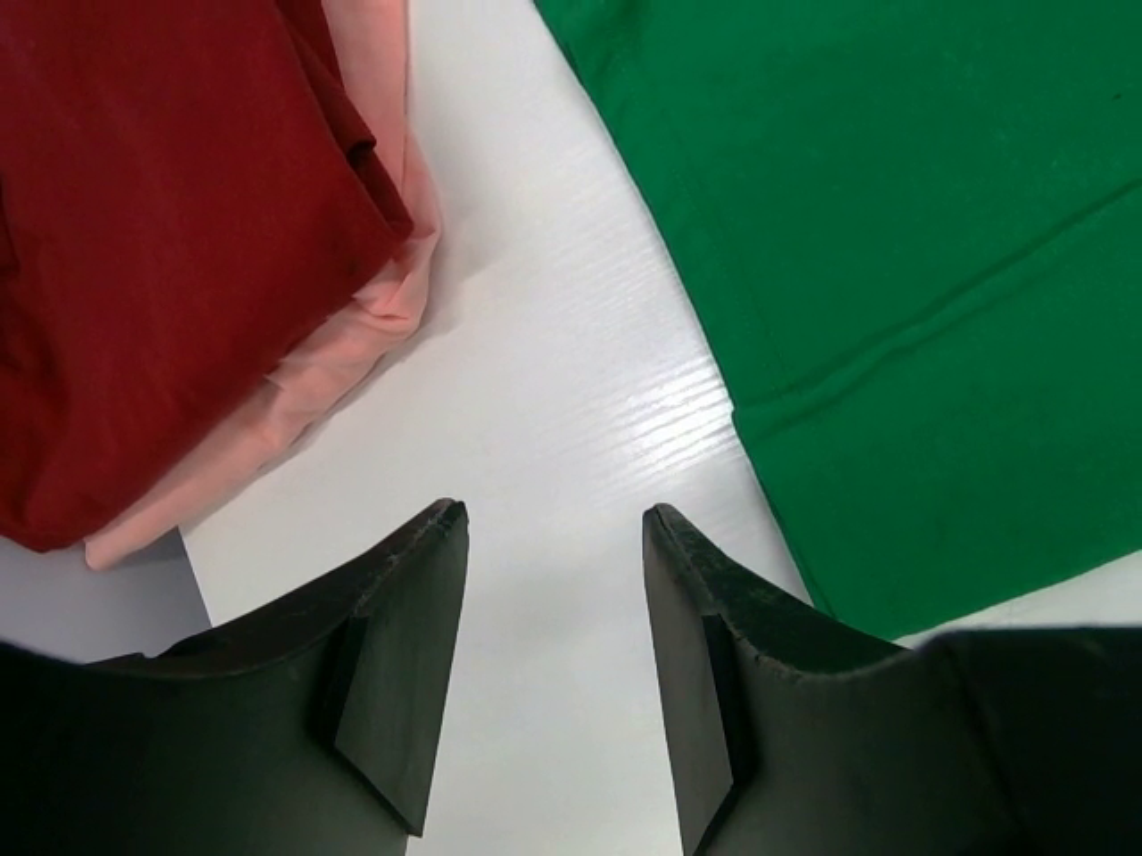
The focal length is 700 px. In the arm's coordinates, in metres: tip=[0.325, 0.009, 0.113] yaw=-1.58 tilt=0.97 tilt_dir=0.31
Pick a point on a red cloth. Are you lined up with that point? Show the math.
Red cloth: pixel (200, 200)
Where the gripper would land if lowered vertically: (680, 488)
Error right in the picture ≈ -0.142 m
Error up in the picture ≈ 0.098 m
Picture right, in the arm's axes = (cos(yaw), sin(yaw)) = (cos(-1.58), sin(-1.58)) = (-0.009, -1.000)
Picture up, in the arm's axes = (-sin(yaw), cos(yaw)) = (1.000, -0.009)
Move = error right × picture right + error up × picture up = -0.142 × (-0.009, -1.000) + 0.098 × (1.000, -0.009) = (0.099, 0.141) m
Target = tip + move = (0.325, 0.009) + (0.099, 0.141) = (0.424, 0.150) m
Length of the move = √(0.099² + 0.141²) = 0.172 m
Lined up (within 0.02 m)? 0.172 ≥ 0.02, so no
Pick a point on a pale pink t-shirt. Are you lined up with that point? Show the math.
Pale pink t-shirt: pixel (347, 346)
Where the gripper would land if lowered vertically: (680, 488)
Error right in the picture ≈ -0.118 m
Error up in the picture ≈ 0.052 m
Picture right, in the arm's axes = (cos(yaw), sin(yaw)) = (cos(-1.58), sin(-1.58)) = (-0.009, -1.000)
Picture up, in the arm's axes = (-sin(yaw), cos(yaw)) = (1.000, -0.009)
Move = error right × picture right + error up × picture up = -0.118 × (-0.009, -1.000) + 0.052 × (1.000, -0.009) = (0.053, 0.118) m
Target = tip + move = (0.325, 0.009) + (0.053, 0.118) = (0.378, 0.127) m
Length of the move = √(0.053² + 0.118²) = 0.129 m
Lined up (within 0.02 m)? 0.129 ≥ 0.02, so no
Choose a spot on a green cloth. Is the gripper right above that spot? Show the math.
Green cloth: pixel (889, 186)
Where the gripper would land if lowered vertically: (680, 488)
Error right in the picture ≈ 0.067 m
Error up in the picture ≈ 0.092 m
Picture right, in the arm's axes = (cos(yaw), sin(yaw)) = (cos(-1.58), sin(-1.58)) = (-0.009, -1.000)
Picture up, in the arm's axes = (-sin(yaw), cos(yaw)) = (1.000, -0.009)
Move = error right × picture right + error up × picture up = 0.067 × (-0.009, -1.000) + 0.092 × (1.000, -0.009) = (0.091, -0.068) m
Target = tip + move = (0.325, 0.009) + (0.091, -0.068) = (0.416, -0.059) m
Length of the move = √(0.091² + (-0.068)²) = 0.114 m
Lined up (within 0.02 m)? 0.114 ≥ 0.02, so no
